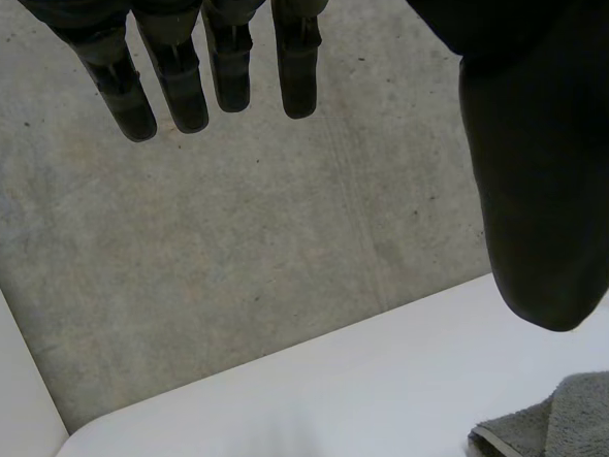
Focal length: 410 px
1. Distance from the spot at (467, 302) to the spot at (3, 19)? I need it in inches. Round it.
32
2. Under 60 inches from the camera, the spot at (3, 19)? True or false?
True
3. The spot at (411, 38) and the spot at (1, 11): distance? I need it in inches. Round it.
24
